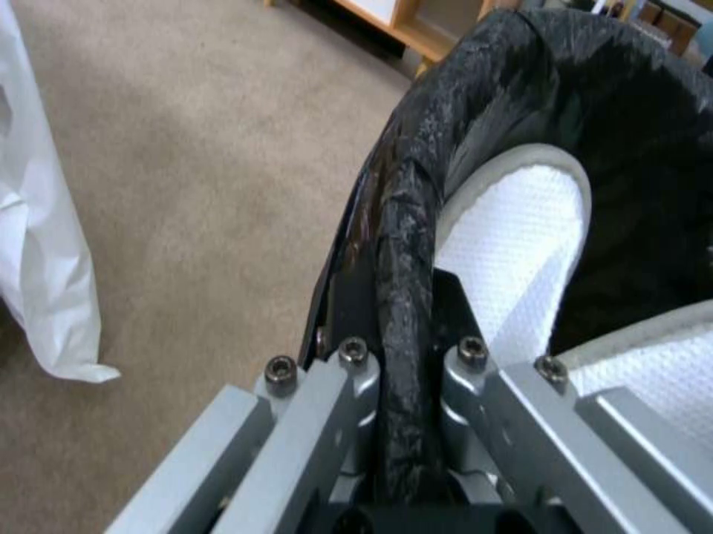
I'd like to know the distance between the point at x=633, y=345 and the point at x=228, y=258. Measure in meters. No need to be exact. 0.64
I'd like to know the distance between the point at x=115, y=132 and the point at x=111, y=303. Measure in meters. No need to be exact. 0.37
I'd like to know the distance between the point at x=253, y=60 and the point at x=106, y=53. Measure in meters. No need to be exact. 0.41
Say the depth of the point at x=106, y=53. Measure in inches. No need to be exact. 37
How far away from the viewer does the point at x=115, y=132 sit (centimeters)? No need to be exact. 78
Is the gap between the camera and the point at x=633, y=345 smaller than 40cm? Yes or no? yes
